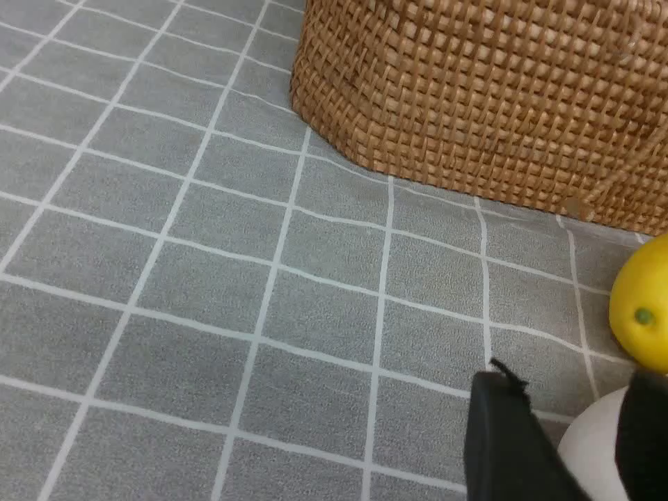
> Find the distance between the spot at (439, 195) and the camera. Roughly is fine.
About 33 centimetres
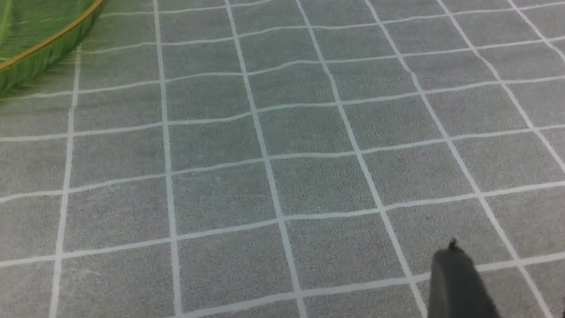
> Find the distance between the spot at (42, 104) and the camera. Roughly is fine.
About 34 centimetres
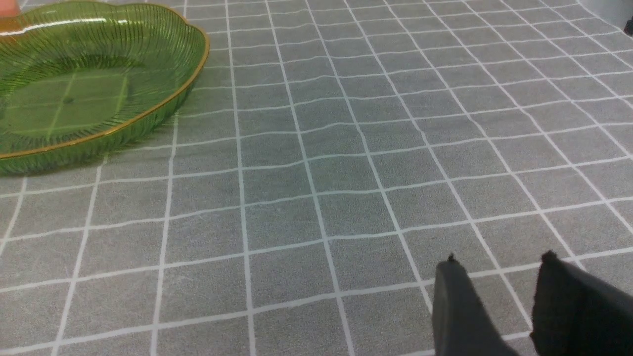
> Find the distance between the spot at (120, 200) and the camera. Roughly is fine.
About 30 centimetres
